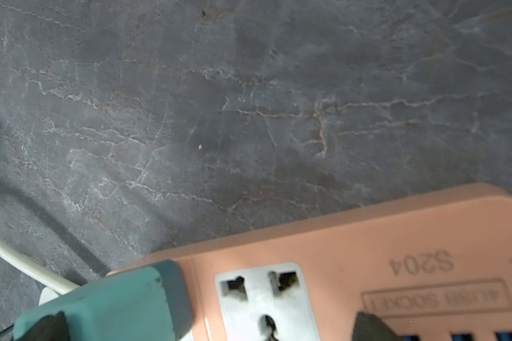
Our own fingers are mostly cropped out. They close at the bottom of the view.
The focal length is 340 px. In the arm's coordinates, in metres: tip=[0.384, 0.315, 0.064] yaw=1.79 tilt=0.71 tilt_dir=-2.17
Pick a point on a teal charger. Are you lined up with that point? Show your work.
Teal charger: at (125, 330)
Where the gripper would land if lowered vertically: (251, 298)
Offset right in the picture ≈ -0.028 m
Offset up in the picture ≈ -0.004 m
Picture right, in the arm's axes = (cos(yaw), sin(yaw)) = (cos(1.79), sin(1.79)) = (-0.217, 0.976)
Picture up, in the arm's axes = (-sin(yaw), cos(yaw)) = (-0.976, -0.217)
Move = offset right × picture right + offset up × picture up = -0.028 × (-0.217, 0.976) + (-0.004) × (-0.976, -0.217) = (0.010, -0.026) m
Goal = tip + move = (0.384, 0.315) + (0.010, -0.026) = (0.394, 0.289) m
Length of the move = √(0.010² + (-0.026)²) = 0.028 m
Lined up (within 0.02 m)? 0.028 ≥ 0.02, so no
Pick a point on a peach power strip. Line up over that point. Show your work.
Peach power strip: at (312, 250)
Where the gripper would land if lowered vertically: (251, 298)
Offset right in the picture ≈ 0.022 m
Offset up in the picture ≈ 0.019 m
Picture right, in the arm's axes = (cos(yaw), sin(yaw)) = (cos(1.79), sin(1.79)) = (-0.217, 0.976)
Picture up, in the arm's axes = (-sin(yaw), cos(yaw)) = (-0.976, -0.217)
Move = offset right × picture right + offset up × picture up = 0.022 × (-0.217, 0.976) + 0.019 × (-0.976, -0.217) = (-0.023, 0.017) m
Goal = tip + move = (0.384, 0.315) + (-0.023, 0.017) = (0.361, 0.332) m
Length of the move = √((-0.023)² + 0.017²) = 0.029 m
Lined up before moving (within 0.02 m)? 0.029 ≥ 0.02, so no
